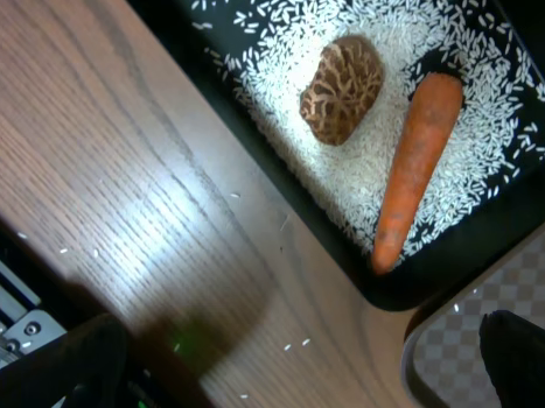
Input: Taking x to grow rightward, would the offset dx = x_centre - x_object for the carrot be positive or negative?
Output: negative
Input: For someone looking through this camera's viewfinder, is the black tray located at (437, 272) on their right or left?
Output: right
Input: To drag the carrot away from the centre of the photo, which way should it be pulled, right or left?
Output: right
Input: If this picture were projected onto a translucent screen, which side would the black tray located at (437, 272) be on for someone watching from behind it: right or left?
Output: left
